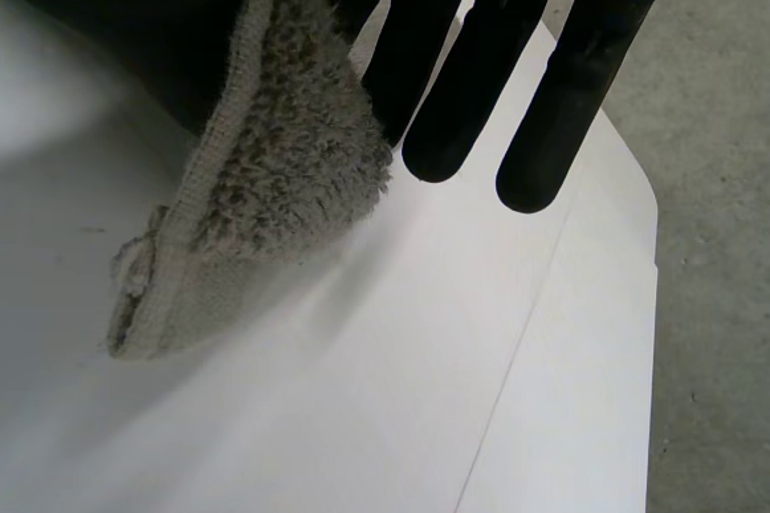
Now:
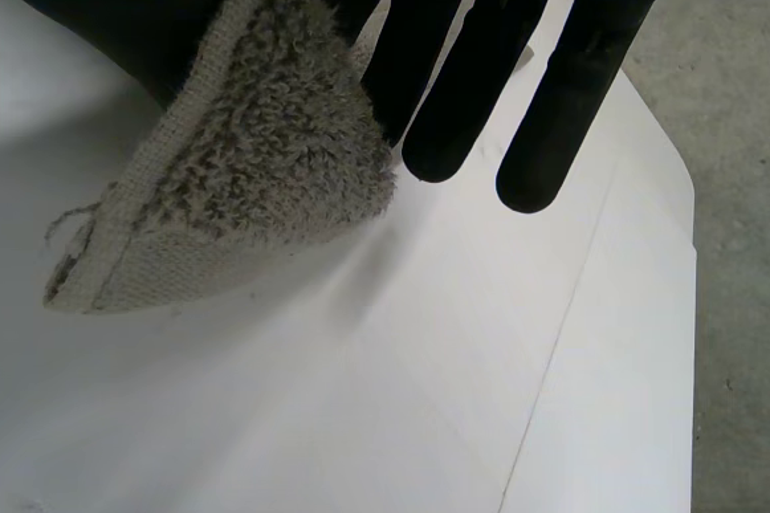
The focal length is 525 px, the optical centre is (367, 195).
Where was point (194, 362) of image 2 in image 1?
[119, 395]
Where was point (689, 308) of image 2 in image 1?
[649, 325]
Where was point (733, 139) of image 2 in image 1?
[695, 157]
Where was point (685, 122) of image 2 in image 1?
[649, 140]
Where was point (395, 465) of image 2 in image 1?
[333, 496]
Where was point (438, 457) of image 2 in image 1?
[379, 486]
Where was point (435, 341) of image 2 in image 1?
[381, 366]
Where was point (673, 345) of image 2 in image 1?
[631, 363]
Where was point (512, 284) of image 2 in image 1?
[465, 305]
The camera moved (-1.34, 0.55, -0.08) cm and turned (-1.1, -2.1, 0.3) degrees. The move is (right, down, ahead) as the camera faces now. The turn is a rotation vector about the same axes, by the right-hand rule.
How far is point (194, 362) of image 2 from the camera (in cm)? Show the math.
Match in image 1: (119, 395)
Lens distortion: small
Corrected for the turn = (119, 395) rotated by (1.1, 2.1, -0.3) degrees = (145, 382)
Shift in x = 145 − 194 = -49 px
Pixels from centre = 145 − 367 = -222 px
Depth = (focal length × move right − pixels from centre × move ahead) ÷ shift = (525 × (-1.34) − (-222) × (-0.08)) ÷ (-49) = (-703.5 − 17.76) ÷ (-49) = -721.26 ÷ (-49) = 14.7 cm
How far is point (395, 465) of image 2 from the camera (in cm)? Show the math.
Match in image 1: (333, 496)
Lens distortion: small
Corrected for the turn = (333, 496) rotated by (1.1, 2.1, -0.3) degrees = (354, 482)
Shift in x = 354 − 395 = -41 px
Pixels from centre = 354 − 367 = -13 px
Depth = (focal length × move right − pixels from centre × move ahead) ÷ shift = (525 × (-1.34) − (-13) × (-0.08)) ÷ (-41) = (-703.5 − 1.04) ÷ (-41) = -704.54 ÷ (-41) = 17.2 cm
